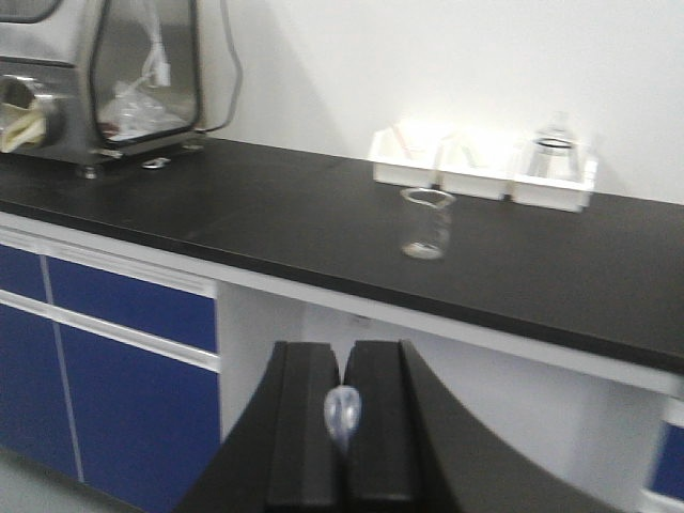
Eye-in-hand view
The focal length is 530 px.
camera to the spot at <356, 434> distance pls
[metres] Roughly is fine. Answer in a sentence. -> The estimated depth of the spot at <356, 434> from the camera is 0.09 meters.
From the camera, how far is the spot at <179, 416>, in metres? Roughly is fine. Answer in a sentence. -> The estimated depth of the spot at <179, 416> from the camera is 1.01 meters.
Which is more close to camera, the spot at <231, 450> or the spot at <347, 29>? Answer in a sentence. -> Of the spot at <231, 450> and the spot at <347, 29>, the one in front from the camera's view is the spot at <231, 450>.
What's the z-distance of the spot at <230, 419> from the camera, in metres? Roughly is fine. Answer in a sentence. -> The z-distance from the camera to the spot at <230, 419> is 0.97 meters.
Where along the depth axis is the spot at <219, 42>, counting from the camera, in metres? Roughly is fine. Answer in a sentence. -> Measured from the camera, the spot at <219, 42> is 1.50 meters away.
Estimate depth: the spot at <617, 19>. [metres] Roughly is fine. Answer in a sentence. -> In this image, the depth of the spot at <617, 19> is roughly 1.14 meters.
